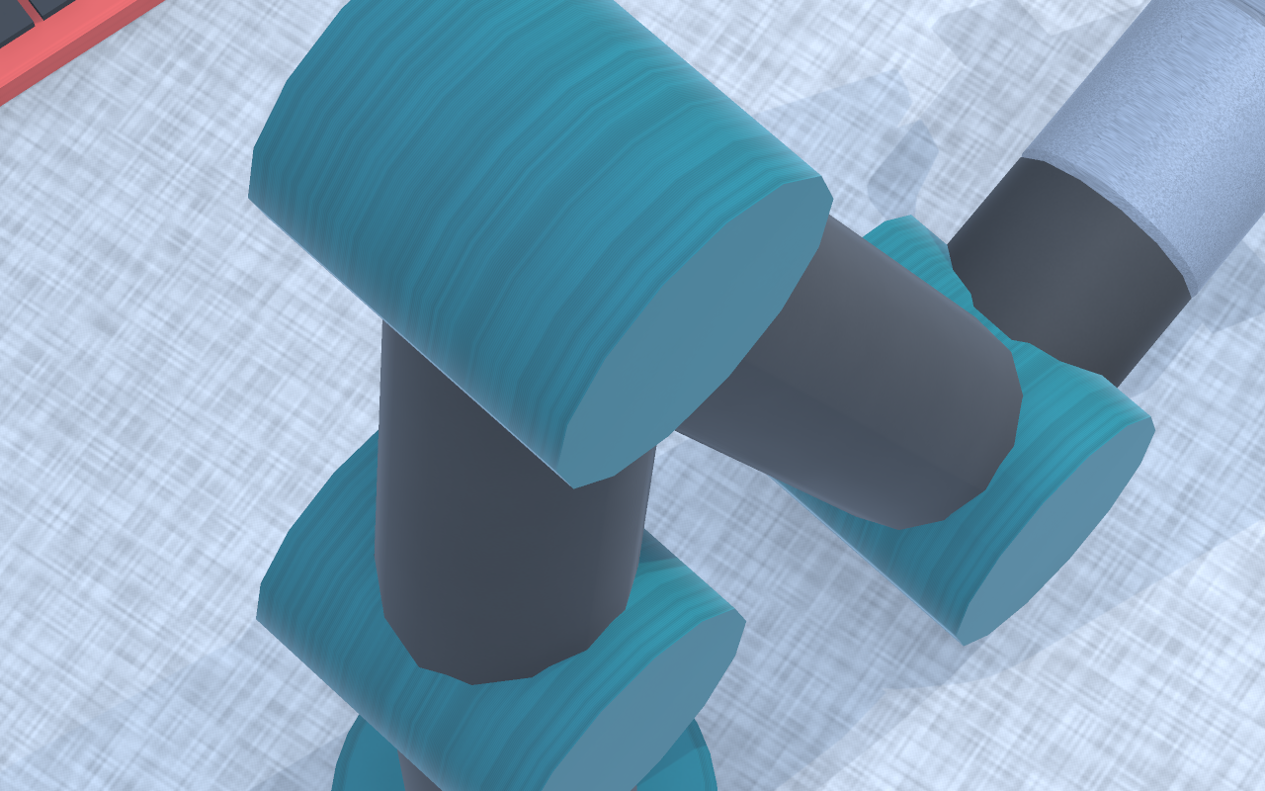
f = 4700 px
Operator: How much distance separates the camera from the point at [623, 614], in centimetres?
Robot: 106.3
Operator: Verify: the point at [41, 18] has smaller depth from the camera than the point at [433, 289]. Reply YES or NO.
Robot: NO
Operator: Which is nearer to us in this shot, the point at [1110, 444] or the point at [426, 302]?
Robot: point at [426, 302]
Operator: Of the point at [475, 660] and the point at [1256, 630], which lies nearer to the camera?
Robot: point at [475, 660]
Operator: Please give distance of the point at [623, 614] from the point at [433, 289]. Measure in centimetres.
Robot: 18.5
